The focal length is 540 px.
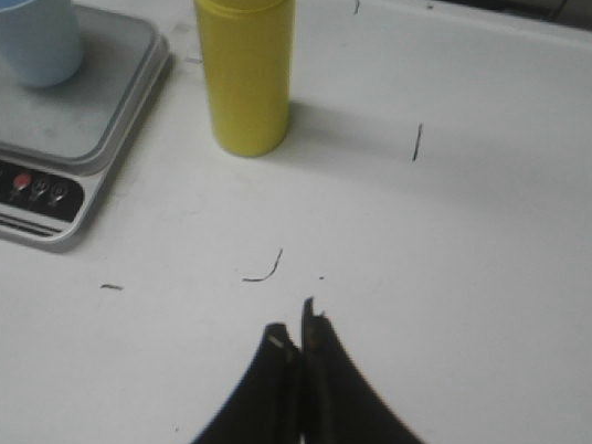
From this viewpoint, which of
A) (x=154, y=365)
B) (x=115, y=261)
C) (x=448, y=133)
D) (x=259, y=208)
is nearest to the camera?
(x=154, y=365)

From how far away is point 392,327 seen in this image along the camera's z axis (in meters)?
0.378

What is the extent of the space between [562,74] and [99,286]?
0.431 metres

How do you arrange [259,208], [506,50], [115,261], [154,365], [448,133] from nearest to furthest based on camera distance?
[154,365] < [115,261] < [259,208] < [448,133] < [506,50]

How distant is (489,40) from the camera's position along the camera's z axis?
1.668 feet

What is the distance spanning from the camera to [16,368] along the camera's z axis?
35.4 cm

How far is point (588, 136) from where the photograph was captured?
0.463m

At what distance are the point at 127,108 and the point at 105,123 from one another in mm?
22

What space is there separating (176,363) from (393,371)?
144 mm

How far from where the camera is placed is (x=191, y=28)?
1.636ft

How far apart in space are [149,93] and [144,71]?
36mm

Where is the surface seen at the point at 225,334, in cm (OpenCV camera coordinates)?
(-4.8, 7.6, 37.1)

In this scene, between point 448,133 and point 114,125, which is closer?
point 114,125

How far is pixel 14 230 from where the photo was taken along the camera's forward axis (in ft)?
1.244

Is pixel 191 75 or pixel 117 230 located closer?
pixel 117 230

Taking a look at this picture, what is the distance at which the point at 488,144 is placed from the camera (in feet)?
1.495

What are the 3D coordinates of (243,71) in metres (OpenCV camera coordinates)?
(-0.034, -0.097, 0.347)

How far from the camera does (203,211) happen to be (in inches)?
16.25

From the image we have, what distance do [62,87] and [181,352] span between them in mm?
220

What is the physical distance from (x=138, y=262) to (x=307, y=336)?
30.7cm

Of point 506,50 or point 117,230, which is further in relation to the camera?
point 506,50

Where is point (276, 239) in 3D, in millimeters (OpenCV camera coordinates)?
(-14, 13, 406)

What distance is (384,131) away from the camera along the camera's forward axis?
1.499 feet
